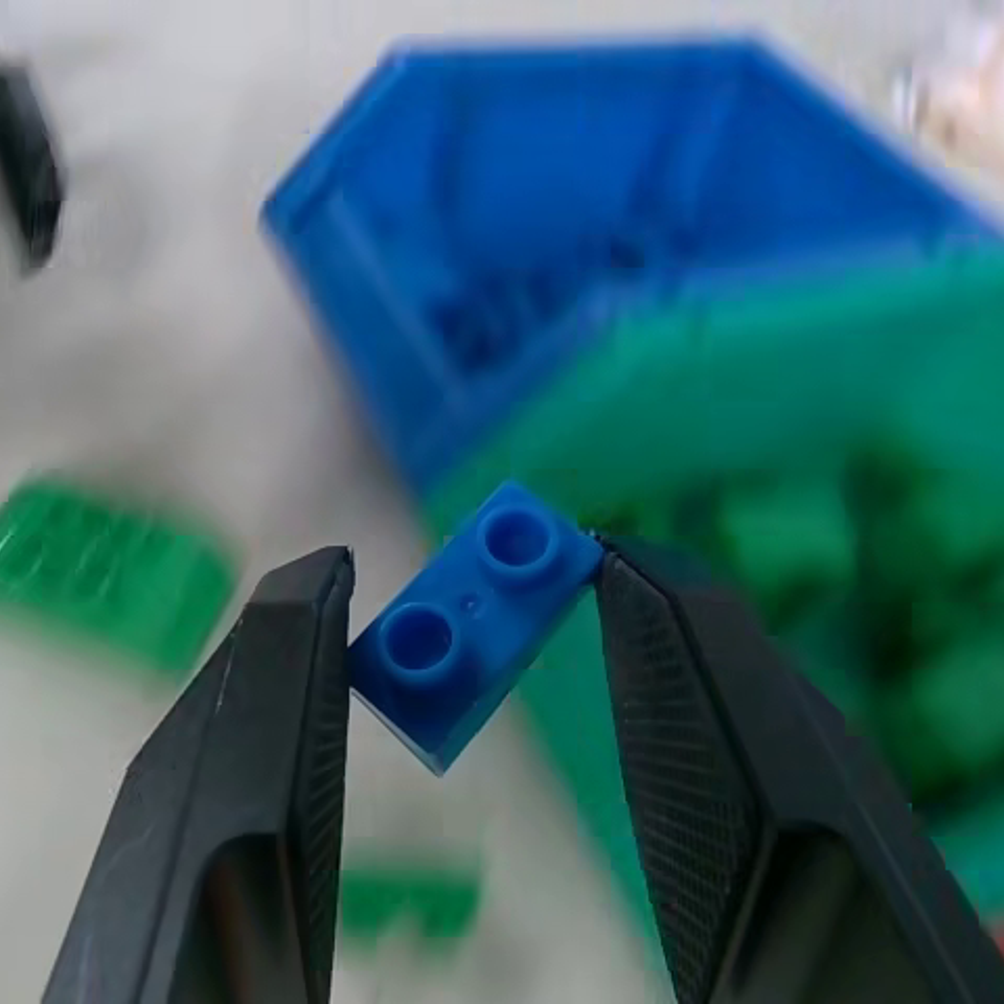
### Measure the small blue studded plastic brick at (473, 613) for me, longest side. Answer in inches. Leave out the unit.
1.2

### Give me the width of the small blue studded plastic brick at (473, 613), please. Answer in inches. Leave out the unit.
0.6

